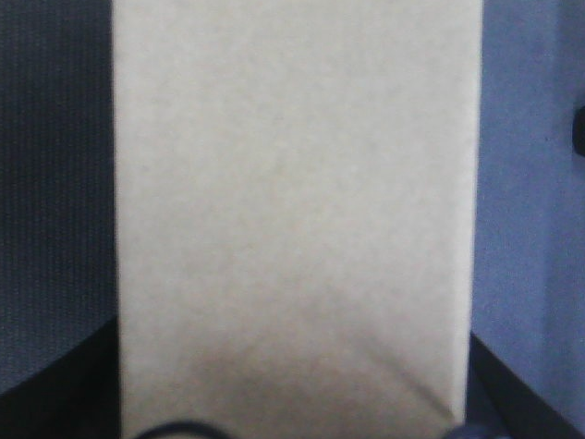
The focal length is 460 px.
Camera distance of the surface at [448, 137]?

The depth of the surface at [448, 137] is 7.1 cm.

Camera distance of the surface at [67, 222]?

The depth of the surface at [67, 222] is 13.9 cm.

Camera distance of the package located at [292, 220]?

The depth of the package located at [292, 220] is 7.2 cm.

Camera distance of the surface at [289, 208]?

The depth of the surface at [289, 208] is 7.2 cm.

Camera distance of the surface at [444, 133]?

The depth of the surface at [444, 133] is 7.1 cm.

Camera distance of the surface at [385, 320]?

The depth of the surface at [385, 320] is 7.1 cm.

